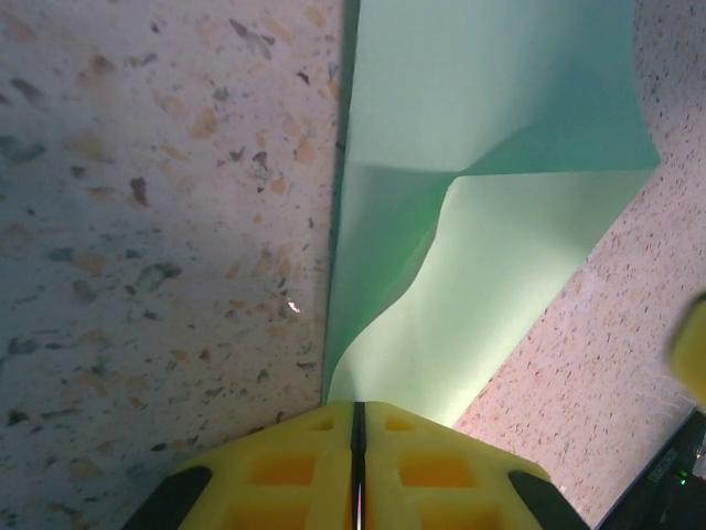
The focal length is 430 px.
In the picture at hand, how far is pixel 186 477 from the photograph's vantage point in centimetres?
6.1

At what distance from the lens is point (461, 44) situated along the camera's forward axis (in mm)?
83

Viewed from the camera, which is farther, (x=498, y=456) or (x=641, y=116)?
(x=641, y=116)

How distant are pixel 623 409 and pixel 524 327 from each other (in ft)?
0.492

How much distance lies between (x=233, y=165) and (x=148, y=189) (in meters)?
0.012

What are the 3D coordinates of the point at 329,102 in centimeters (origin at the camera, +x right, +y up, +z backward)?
(-0.4, 2.6, -6.9)

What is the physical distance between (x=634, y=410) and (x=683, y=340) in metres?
0.221

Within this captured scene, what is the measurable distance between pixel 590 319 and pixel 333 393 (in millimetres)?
123

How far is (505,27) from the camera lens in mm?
89

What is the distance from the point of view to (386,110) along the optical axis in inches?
3.01

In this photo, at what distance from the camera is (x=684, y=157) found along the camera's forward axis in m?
0.181

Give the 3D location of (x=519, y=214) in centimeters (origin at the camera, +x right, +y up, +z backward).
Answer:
(4.3, 1.3, -11.1)

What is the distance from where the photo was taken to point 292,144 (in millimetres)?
67

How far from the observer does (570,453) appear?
19.6cm

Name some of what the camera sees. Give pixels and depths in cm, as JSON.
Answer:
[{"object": "sheet", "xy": [496, 243], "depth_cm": 10.8}]

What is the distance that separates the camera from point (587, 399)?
189 mm

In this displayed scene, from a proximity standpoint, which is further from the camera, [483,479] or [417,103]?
[417,103]

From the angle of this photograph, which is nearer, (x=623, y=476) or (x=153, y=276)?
(x=153, y=276)
